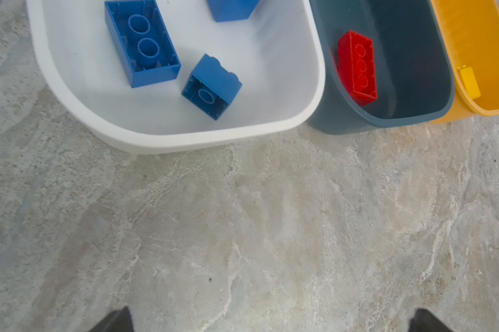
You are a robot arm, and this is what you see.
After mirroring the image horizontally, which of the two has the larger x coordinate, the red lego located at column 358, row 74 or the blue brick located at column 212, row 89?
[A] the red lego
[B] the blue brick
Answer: B
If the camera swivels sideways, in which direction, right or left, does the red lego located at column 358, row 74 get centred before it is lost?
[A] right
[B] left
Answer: A
